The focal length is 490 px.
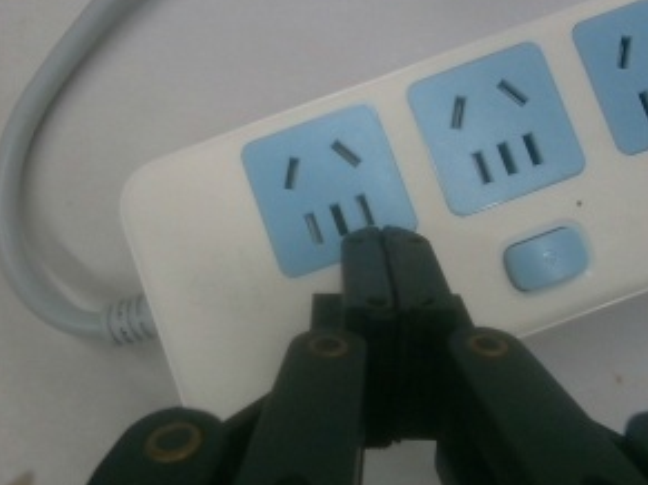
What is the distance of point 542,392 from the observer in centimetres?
6.1

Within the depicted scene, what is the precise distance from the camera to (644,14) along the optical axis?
0.113 m

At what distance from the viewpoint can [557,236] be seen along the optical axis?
11.0 centimetres

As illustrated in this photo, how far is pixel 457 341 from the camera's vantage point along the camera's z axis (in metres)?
0.072

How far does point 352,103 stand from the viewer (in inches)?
4.57

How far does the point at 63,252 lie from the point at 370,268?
110mm

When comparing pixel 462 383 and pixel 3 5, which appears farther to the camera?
pixel 3 5

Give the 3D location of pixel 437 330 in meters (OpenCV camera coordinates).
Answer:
(0.018, 0.014, 0.077)

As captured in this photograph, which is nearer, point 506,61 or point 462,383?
point 462,383

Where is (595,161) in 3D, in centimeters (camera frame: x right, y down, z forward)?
(6.4, -1.9, 11.2)

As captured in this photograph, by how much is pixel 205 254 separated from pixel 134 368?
54mm

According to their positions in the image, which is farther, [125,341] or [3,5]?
[3,5]

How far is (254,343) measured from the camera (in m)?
0.115

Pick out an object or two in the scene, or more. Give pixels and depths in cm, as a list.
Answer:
- power strip [466,176]: 11.3 cm

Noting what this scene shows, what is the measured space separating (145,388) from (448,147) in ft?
0.363

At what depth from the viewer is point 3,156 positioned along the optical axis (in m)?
0.145

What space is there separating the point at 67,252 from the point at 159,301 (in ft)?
0.171

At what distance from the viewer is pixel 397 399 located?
80 millimetres
